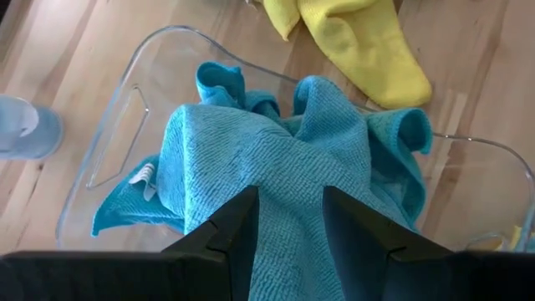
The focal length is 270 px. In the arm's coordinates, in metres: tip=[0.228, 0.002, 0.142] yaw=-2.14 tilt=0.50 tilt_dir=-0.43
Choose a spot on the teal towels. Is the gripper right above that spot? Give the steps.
Teal towels: at (276, 150)
Spot straight below the gripper: (294, 198)
Gap right in the picture ≈ -0.008 m
Gap up in the picture ≈ 0.024 m
Picture right, in the arm's axes = (cos(yaw), sin(yaw)) = (cos(-2.14), sin(-2.14)) = (-0.539, -0.842)
Picture up, in the arm's axes = (-sin(yaw), cos(yaw)) = (0.842, -0.539)
Move = gap right × picture right + gap up × picture up = -0.008 × (-0.539, -0.842) + 0.024 × (0.842, -0.539) = (0.025, -0.006) m
New position = tip + move = (0.228, 0.002) + (0.025, -0.006) = (0.253, -0.004) m
Length of the move = √(0.025² + (-0.006)²) = 0.026 m
Lined up (within 0.02 m)? 0.026 ≥ 0.02, so no
